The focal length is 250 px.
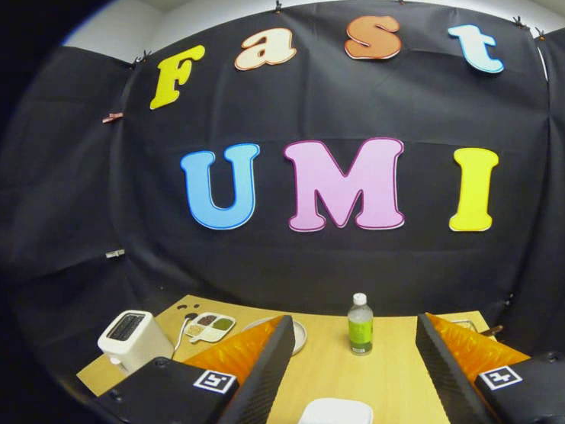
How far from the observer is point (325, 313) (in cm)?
84.0

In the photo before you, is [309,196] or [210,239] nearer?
[309,196]

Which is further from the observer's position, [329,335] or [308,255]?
[308,255]

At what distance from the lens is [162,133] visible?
0.968 metres

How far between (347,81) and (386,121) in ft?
0.678

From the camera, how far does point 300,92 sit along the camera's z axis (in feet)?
2.440

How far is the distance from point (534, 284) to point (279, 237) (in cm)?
95.2

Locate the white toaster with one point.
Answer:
[131,338]

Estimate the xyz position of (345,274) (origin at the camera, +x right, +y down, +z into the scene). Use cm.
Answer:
(20.0, 23.8, 78.7)

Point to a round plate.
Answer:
[299,334]

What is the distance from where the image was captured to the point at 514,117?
19.91 inches

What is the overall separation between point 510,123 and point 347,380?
1.021 m

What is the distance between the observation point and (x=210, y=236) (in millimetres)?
944

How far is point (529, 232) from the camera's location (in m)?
0.543

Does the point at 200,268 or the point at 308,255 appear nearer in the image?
the point at 308,255

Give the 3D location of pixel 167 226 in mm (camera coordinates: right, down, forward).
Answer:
(-522, 66, 1030)

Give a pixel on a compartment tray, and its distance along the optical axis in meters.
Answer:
[210, 326], 0.759 meters

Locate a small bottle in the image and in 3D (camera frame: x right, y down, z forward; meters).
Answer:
(360,325), at (0.162, 0.299, 0.497)

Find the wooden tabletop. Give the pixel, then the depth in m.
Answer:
[389,395], 0.366 m

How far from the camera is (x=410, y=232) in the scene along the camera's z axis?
69.4 centimetres

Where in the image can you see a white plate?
[334,420]

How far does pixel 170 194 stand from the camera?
988 mm

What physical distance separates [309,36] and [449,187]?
31.49 inches
